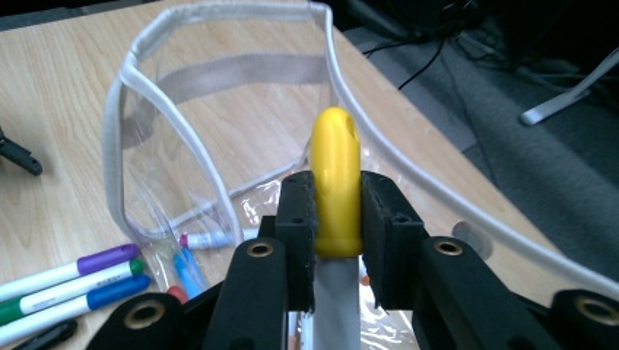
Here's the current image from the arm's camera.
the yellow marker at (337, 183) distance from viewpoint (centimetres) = 9.5
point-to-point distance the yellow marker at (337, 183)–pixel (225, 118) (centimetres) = 32.9
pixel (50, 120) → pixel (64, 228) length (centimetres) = 14.1
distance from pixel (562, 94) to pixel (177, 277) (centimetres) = 190.6
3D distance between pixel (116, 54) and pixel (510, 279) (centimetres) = 55.9
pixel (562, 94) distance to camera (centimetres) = 153.5
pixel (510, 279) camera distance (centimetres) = 34.3
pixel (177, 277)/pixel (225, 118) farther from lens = pixel (225, 118)
